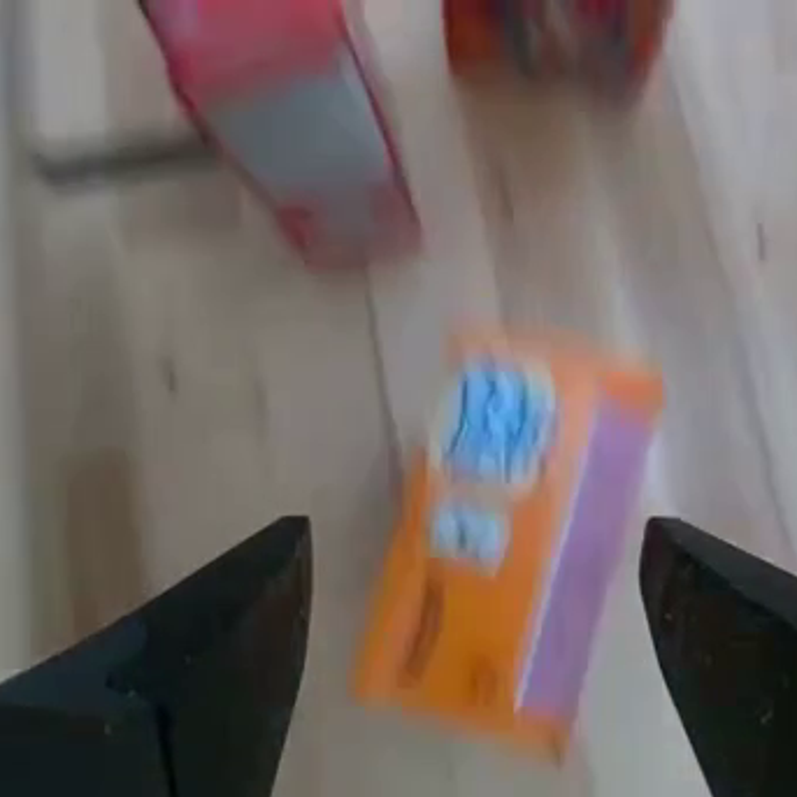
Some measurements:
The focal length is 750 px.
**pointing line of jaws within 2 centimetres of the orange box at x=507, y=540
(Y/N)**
Y

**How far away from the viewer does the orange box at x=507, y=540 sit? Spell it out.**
twelve centimetres

